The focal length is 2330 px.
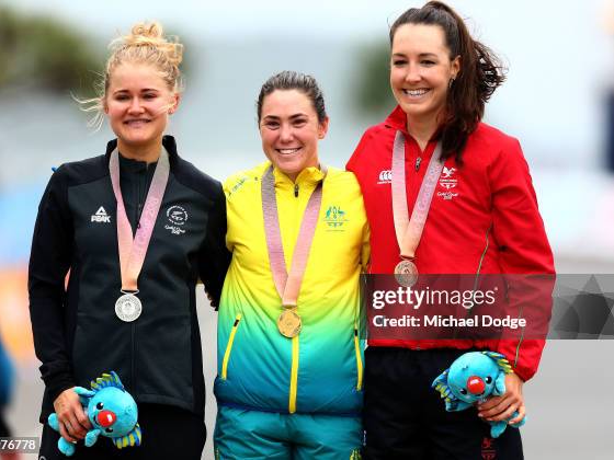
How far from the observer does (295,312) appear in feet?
27.0

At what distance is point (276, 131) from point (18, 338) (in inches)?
449

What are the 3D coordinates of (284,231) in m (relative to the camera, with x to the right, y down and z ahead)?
(-0.08, 0.01, 8.46)

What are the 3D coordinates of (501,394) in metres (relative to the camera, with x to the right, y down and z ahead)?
(0.67, 0.56, 7.97)

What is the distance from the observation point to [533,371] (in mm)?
8182

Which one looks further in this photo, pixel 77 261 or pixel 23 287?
pixel 23 287

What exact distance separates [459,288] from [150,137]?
122 cm

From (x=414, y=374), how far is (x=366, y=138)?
1222mm

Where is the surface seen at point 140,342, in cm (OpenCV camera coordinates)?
(-57, 38, 793)

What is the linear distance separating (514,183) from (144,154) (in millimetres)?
1321

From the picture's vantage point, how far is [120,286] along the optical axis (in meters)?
7.95

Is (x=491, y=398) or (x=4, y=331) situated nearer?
(x=491, y=398)

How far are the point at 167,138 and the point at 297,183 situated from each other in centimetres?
51

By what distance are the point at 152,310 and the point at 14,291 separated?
13.0 m

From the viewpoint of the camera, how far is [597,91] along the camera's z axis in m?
76.5

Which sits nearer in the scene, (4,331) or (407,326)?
(407,326)

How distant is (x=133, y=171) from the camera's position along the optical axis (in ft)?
27.1

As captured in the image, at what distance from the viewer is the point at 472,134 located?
842 cm

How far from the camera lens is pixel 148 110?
8170 mm

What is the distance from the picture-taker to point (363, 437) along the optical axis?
8.39m

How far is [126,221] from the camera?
8053 millimetres
